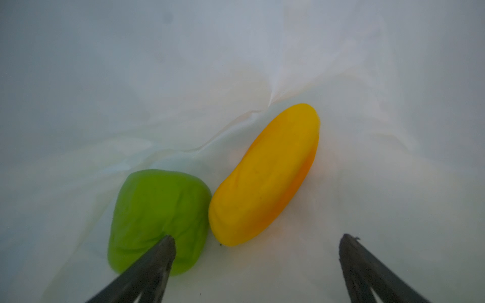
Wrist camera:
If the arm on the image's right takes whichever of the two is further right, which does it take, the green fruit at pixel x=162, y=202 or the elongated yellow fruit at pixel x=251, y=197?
the elongated yellow fruit
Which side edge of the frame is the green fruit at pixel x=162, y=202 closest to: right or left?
left
